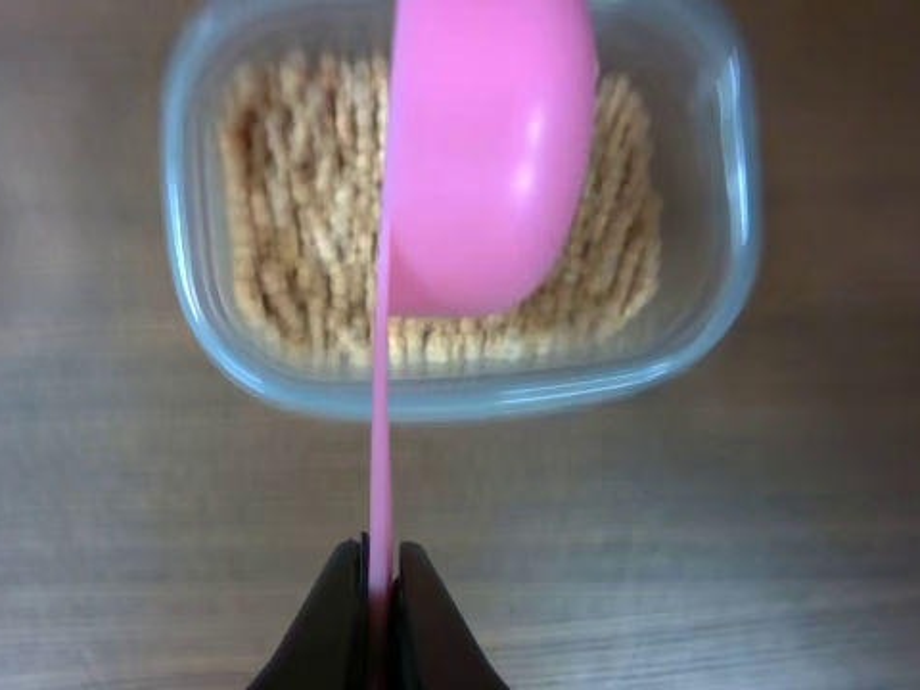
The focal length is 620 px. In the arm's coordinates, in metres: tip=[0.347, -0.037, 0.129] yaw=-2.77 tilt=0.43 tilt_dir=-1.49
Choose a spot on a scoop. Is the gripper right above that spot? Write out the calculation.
Scoop: at (495, 68)
Spot straight below the gripper: (333, 428)
Offset right in the image ≈ 0.022 m
Offset up in the image ≈ 0.083 m
Image right, in the arm's axes = (cos(yaw), sin(yaw)) = (cos(-2.77), sin(-2.77)) = (-0.932, -0.363)
Image up, in the arm's axes = (-sin(yaw), cos(yaw)) = (0.363, -0.932)
Move = offset right × image right + offset up × image up = 0.022 × (-0.932, -0.363) + 0.083 × (0.363, -0.932) = (0.010, -0.085) m
New position = tip + move = (0.347, -0.037) + (0.010, -0.085) = (0.357, -0.122) m
Distance to move = √(0.010² + (-0.085)²) = 0.086 m
Lined up (within 0.02 m)? 0.086 ≥ 0.02, so no
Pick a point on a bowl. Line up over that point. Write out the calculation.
Bowl: at (669, 41)
Spot straight below the gripper: (333, 428)
Offset right in the image ≈ 0.092 m
Offset up in the image ≈ 0.121 m
Image right, in the arm's axes = (cos(yaw), sin(yaw)) = (cos(-2.77), sin(-2.77)) = (-0.932, -0.363)
Image up, in the arm's axes = (-sin(yaw), cos(yaw)) = (0.363, -0.932)
Move = offset right × image right + offset up × image up = 0.092 × (-0.932, -0.363) + 0.121 × (0.363, -0.932) = (-0.042, -0.146) m
New position = tip + move = (0.347, -0.037) + (-0.042, -0.146) = (0.305, -0.183) m
Distance to move = √((-0.042)² + (-0.146)²) = 0.152 m
Already lined up (within 0.02 m)? 0.152 ≥ 0.02, so no
